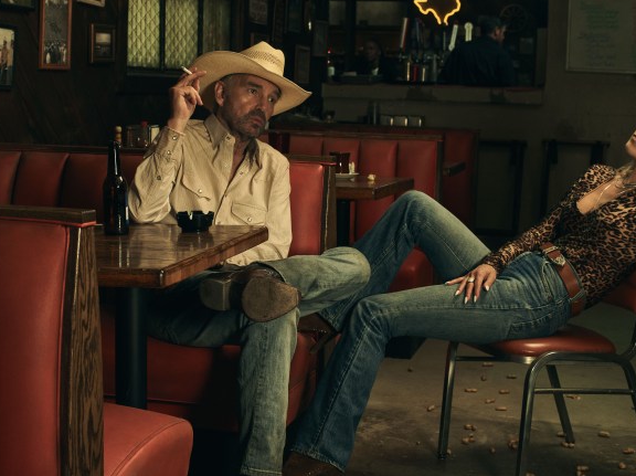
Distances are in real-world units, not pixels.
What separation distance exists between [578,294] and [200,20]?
3.77m

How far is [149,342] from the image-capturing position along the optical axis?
3.20 metres

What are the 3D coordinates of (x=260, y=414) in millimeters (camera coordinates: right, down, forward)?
(-152, 461, 2916)

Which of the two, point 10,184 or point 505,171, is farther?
point 505,171

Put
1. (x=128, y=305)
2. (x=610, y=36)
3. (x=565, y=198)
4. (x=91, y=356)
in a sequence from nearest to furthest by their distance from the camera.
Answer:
1. (x=91, y=356)
2. (x=128, y=305)
3. (x=565, y=198)
4. (x=610, y=36)

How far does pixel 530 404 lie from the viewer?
131 inches

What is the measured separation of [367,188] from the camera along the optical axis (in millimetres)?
4366

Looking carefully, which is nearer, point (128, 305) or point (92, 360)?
point (92, 360)

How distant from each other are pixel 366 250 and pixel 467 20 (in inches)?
507

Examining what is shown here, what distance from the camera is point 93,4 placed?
195 inches

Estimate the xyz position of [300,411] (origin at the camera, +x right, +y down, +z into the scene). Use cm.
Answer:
(-5, 54, 349)

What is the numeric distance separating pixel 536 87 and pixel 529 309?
5.77 metres

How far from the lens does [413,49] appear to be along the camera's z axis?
48.0ft

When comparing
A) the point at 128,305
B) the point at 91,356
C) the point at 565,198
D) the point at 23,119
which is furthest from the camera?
the point at 23,119

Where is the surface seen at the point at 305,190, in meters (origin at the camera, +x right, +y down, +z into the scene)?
(-0.04, -0.16, 3.70)

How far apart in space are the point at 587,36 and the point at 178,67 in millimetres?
3466

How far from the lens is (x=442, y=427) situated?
369cm

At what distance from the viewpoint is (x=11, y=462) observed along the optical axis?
1.88 meters

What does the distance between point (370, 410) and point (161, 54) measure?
262cm

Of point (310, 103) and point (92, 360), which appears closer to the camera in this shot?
point (92, 360)

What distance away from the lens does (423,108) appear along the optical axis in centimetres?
876

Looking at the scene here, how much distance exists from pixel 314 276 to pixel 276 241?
0.24 metres

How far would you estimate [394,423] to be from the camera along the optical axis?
13.5 feet
